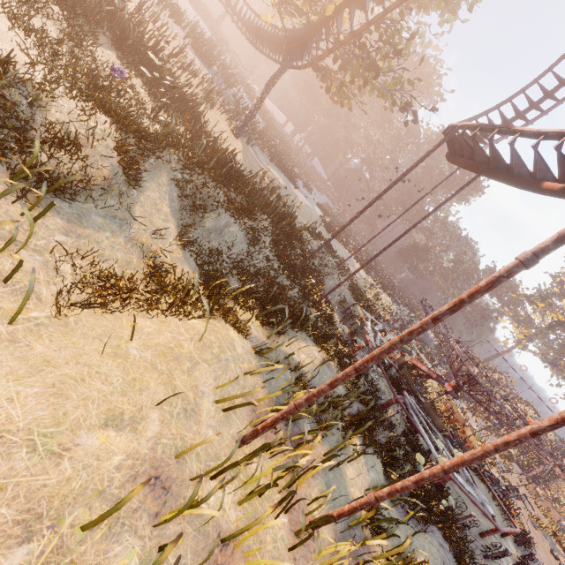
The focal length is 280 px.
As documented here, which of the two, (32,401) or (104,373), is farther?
(104,373)

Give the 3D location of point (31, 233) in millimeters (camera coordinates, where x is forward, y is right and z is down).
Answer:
(4527, -4025, -785)

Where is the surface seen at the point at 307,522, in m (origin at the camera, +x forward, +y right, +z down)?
(5.38, 0.48, 4.57)

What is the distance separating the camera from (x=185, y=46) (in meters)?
17.7

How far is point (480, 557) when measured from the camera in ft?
33.7

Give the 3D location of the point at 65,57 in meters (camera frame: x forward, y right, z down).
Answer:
(8.16, -6.26, -6.49)

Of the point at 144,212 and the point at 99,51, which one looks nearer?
the point at 144,212

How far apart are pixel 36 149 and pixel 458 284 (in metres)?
80.3

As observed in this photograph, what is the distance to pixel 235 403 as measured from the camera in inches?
238

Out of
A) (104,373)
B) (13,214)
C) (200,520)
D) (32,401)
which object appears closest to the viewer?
(32,401)

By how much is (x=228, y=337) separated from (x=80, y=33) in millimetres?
11923

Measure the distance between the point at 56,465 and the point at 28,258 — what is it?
12.0 feet

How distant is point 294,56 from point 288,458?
78.3 feet

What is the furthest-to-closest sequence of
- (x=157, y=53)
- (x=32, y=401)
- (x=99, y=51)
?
(x=157, y=53) > (x=99, y=51) > (x=32, y=401)

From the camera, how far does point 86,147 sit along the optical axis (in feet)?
21.4

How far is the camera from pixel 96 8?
36.4 ft

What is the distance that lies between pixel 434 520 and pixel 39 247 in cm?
1292

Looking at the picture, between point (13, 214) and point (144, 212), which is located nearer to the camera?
point (13, 214)

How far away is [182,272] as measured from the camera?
25.9 feet

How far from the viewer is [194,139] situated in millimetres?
13070

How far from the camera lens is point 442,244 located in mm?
72562

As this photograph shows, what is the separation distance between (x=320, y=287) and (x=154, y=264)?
1133 centimetres

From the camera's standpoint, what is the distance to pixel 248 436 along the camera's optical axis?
5.23 meters
